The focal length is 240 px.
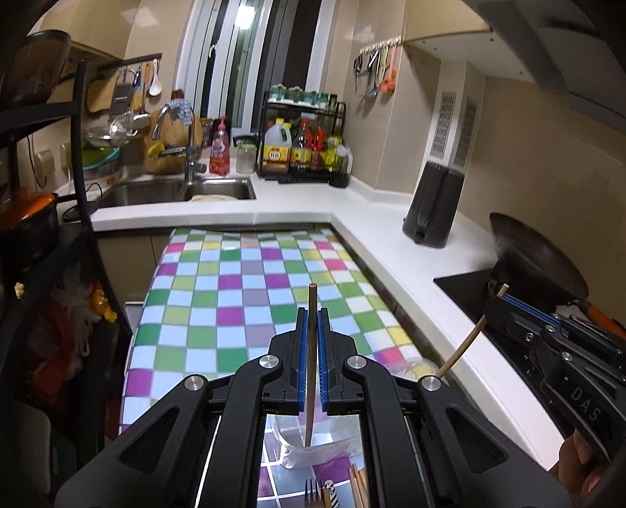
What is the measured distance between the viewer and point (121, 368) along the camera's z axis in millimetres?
578

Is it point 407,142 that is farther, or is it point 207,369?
point 407,142

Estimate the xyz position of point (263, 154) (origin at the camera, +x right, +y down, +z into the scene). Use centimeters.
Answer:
(-21.9, -44.3, 98.5)

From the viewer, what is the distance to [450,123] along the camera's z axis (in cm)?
73.0

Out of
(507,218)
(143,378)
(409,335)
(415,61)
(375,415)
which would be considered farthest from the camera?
(415,61)

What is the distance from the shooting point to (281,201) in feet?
2.646

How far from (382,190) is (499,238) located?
1.900 ft

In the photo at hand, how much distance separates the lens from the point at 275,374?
0.074 m

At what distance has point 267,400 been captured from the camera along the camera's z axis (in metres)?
0.064

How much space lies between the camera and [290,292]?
19.08 inches

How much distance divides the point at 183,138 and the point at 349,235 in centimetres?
80.0

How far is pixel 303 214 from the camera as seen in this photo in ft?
2.457

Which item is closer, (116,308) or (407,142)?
(116,308)

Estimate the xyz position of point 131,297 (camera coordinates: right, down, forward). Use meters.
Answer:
(-0.671, 0.159, 0.693)

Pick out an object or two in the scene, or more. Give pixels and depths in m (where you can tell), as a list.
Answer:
- clear plastic container (313,449)
- fork (312,496)
- sink (176,192)
- black shelf rack (59,242)
- brown chopstick (312,367)
- white counter (411,266): 0.551 m

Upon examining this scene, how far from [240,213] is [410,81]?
807 mm

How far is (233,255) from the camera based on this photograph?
1.816ft

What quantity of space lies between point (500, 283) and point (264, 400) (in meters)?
0.684
